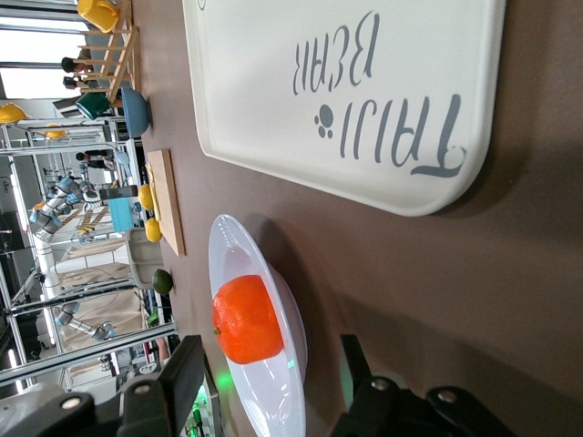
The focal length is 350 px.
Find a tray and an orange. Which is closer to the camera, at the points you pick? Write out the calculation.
Tray: pixel (364, 100), depth ≈ 17.1 cm
Orange: pixel (246, 319), depth ≈ 27.9 cm
Comparison: 17.1 < 27.9
Closer: tray
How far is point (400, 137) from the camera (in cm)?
15.5
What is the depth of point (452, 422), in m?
0.093
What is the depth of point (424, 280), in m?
0.161
